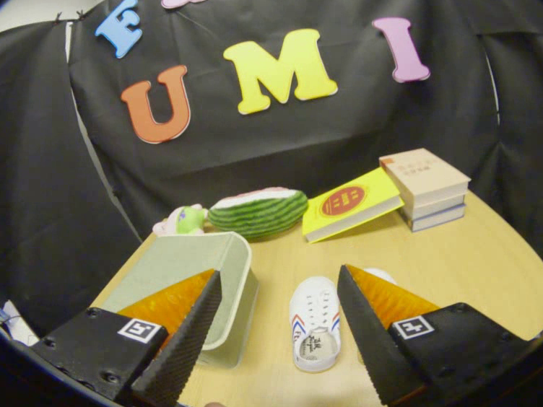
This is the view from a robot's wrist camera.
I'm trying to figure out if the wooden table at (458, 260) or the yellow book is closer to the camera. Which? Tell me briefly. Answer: Looks like the wooden table.
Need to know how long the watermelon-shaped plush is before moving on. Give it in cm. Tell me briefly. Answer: I make the watermelon-shaped plush about 29.2 centimeters.
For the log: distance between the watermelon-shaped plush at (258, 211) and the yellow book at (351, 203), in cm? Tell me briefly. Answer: Straight line: 24.6 centimeters.
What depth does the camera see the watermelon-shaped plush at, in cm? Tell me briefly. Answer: Depth: 61.0 centimeters.
